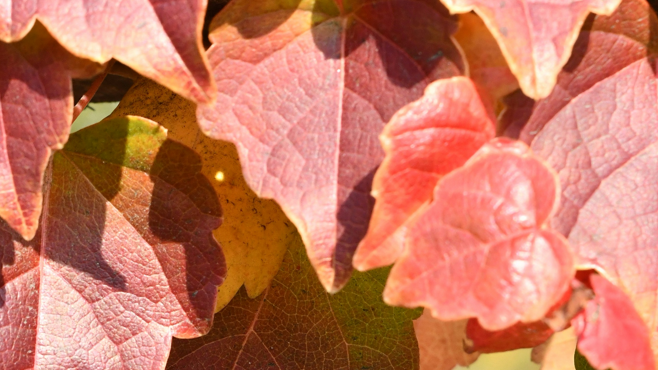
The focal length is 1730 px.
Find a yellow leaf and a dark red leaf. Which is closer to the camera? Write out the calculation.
Yellow leaf: pixel (240, 206), depth ≈ 55.7 cm
Dark red leaf: pixel (325, 93), depth ≈ 50.3 cm
Comparison: 50.3 < 55.7
Closer to the camera: dark red leaf
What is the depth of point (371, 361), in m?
0.568
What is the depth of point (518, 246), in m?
0.464
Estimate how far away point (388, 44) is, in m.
0.502
